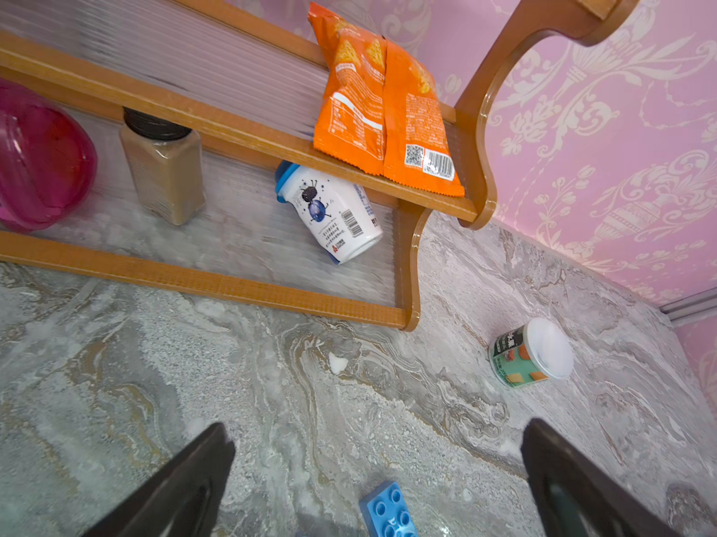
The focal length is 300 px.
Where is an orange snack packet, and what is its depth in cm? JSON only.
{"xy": [418, 163], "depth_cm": 24.1}
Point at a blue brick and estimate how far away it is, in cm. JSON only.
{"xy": [388, 511], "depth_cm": 24.6}
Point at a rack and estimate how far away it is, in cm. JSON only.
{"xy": [72, 81], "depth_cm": 16.4}
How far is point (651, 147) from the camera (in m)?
0.45
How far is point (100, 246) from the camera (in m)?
0.26
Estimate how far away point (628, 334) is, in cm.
57.2
